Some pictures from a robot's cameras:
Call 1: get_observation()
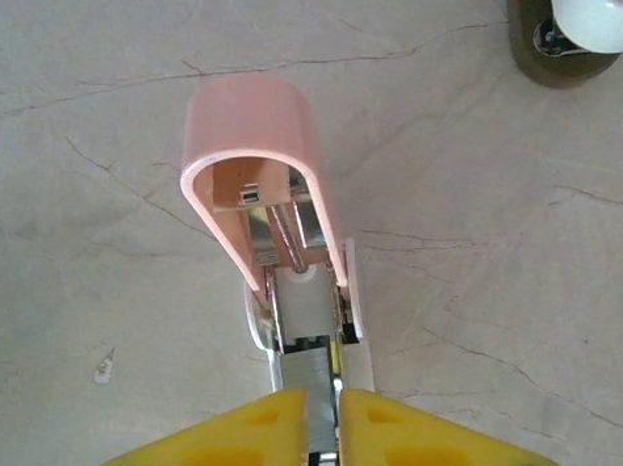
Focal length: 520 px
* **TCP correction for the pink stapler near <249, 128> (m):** 0.01 to the left, then 0.05 up
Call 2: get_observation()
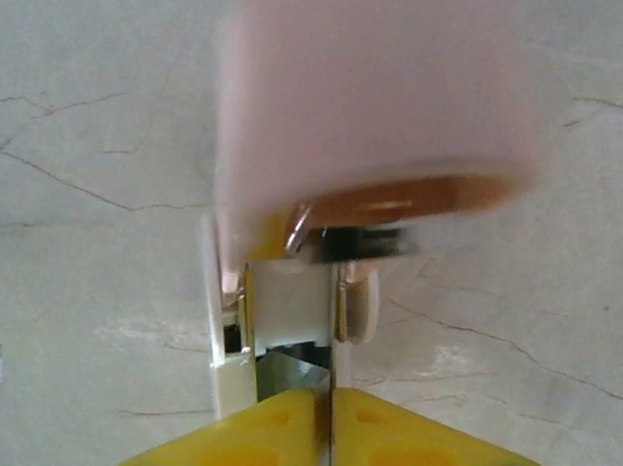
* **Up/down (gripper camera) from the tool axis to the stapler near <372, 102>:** up
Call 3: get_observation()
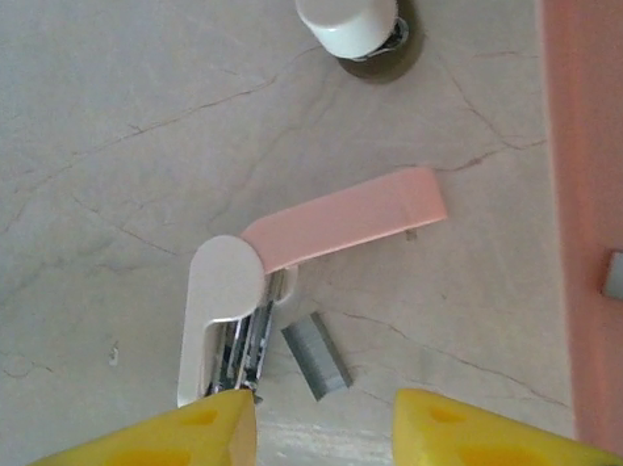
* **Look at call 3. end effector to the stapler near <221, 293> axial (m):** 0.06
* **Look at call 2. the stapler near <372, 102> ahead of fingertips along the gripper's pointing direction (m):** 0.01
